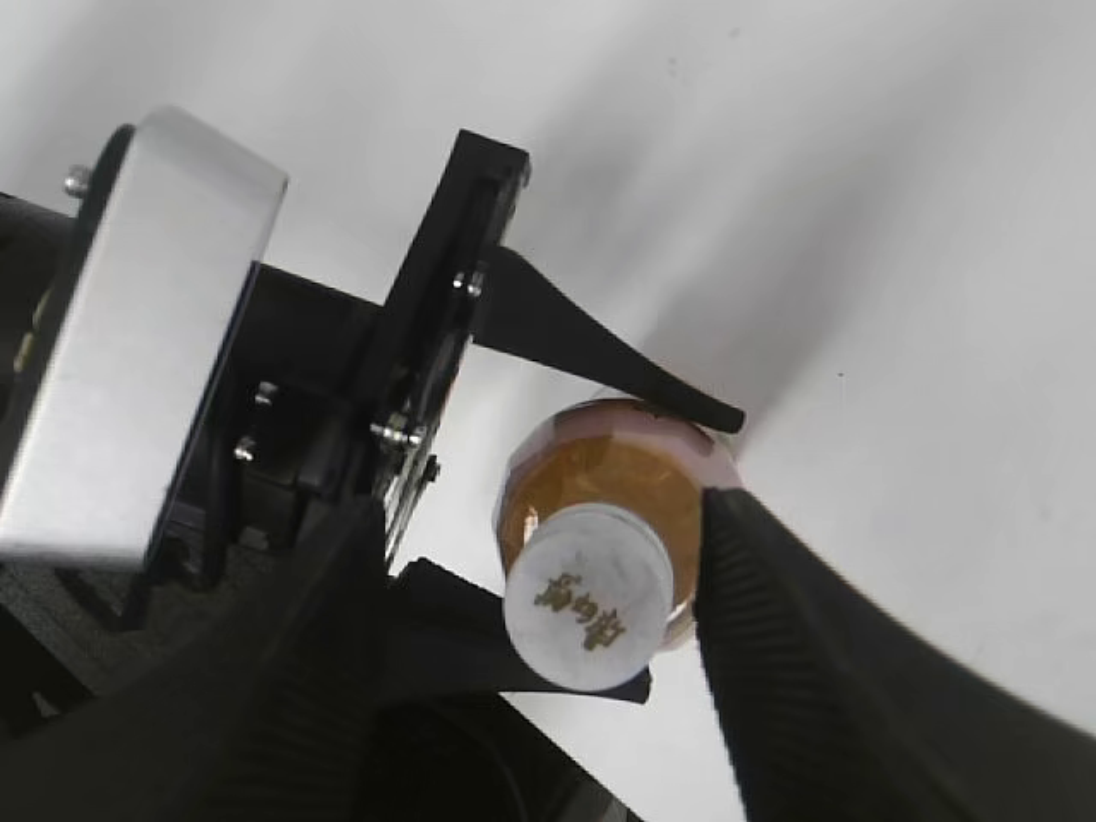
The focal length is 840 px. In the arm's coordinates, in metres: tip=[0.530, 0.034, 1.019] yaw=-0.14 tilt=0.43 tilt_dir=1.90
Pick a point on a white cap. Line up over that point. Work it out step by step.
White cap: pixel (588, 603)
Spot straight below the gripper: (577, 510)
Gap right in the picture ≈ 0.003 m
Gap up in the picture ≈ -0.015 m
Picture right, in the arm's axes = (cos(yaw), sin(yaw)) = (cos(-0.14), sin(-0.14)) = (0.990, -0.140)
Picture up, in the arm's axes = (-sin(yaw), cos(yaw)) = (0.140, 0.990)
Move = gap right × picture right + gap up × picture up = 0.003 × (0.990, -0.140) + (-0.015) × (0.140, 0.990) = (0.001, -0.015) m
Target = tip + move = (0.530, 0.034) + (0.001, -0.015) = (0.531, 0.019) m
Distance to move = √(0.001² + (-0.015)²) = 0.015 m
Already lined up (within 0.02 m)? 0.015 < 0.02, so yes
